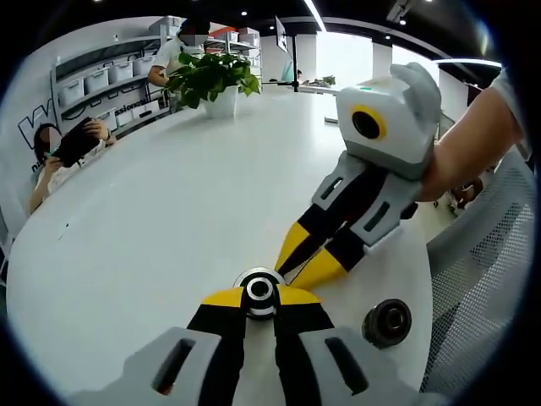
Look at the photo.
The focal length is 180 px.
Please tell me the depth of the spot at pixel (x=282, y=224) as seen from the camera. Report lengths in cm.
Approximately 20.3 cm
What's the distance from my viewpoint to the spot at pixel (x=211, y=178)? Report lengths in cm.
Approximately 28.5 cm
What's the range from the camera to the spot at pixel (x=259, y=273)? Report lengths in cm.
Approximately 13.5 cm
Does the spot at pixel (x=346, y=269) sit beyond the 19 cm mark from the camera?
No
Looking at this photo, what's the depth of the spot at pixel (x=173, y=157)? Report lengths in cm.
Approximately 37.2 cm
